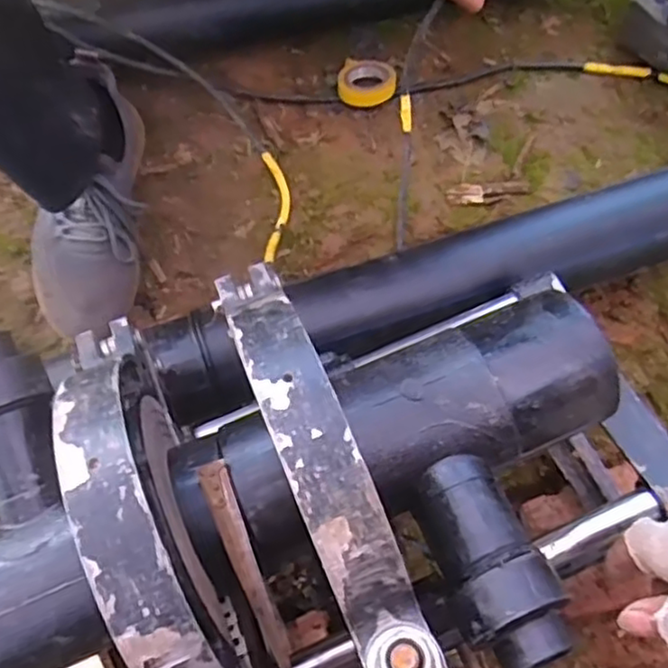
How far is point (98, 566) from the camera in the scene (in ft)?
0.999

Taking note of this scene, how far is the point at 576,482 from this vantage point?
24.46 inches

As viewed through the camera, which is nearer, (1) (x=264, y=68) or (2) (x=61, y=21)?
(2) (x=61, y=21)

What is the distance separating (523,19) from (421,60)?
144 millimetres

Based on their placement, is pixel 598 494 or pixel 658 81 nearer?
pixel 598 494

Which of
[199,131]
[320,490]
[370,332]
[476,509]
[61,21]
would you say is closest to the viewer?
[320,490]

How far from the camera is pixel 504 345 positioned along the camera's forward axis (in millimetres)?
395

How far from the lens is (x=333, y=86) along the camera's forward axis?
819 mm

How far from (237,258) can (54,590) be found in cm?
43.7

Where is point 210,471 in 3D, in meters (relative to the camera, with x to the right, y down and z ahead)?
(-0.066, 0.073, 0.367)

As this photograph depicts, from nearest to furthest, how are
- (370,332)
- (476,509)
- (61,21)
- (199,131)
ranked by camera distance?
(476,509) < (370,332) < (61,21) < (199,131)

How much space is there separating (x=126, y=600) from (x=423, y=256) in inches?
15.22

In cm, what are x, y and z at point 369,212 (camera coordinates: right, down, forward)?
(3.8, -13.1, 74.2)

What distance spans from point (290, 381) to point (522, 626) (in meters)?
0.169

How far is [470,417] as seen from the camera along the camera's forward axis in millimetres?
382

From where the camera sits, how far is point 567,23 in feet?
2.864

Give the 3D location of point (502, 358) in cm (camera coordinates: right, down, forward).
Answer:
(9.5, 1.4, 39.0)

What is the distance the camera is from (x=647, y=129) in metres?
0.808

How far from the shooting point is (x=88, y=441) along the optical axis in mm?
328

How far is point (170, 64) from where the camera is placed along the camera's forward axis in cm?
74.0

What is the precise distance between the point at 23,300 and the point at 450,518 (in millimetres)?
528

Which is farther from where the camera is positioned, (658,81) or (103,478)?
(658,81)

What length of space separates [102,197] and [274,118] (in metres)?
0.244
